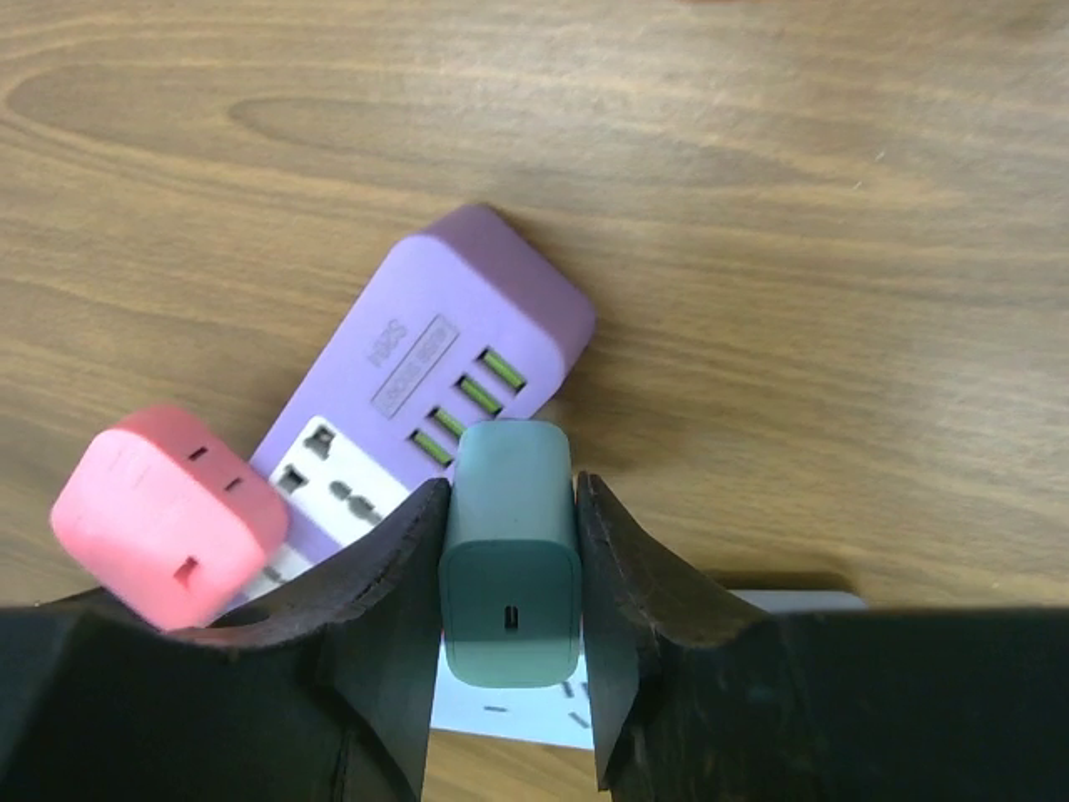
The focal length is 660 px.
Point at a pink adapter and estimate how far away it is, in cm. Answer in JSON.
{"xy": [161, 510], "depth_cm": 18.5}
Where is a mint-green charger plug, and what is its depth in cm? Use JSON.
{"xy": [510, 575], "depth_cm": 12.3}
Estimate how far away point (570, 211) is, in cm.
16.2
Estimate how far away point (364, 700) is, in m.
0.078
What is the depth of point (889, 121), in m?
0.131
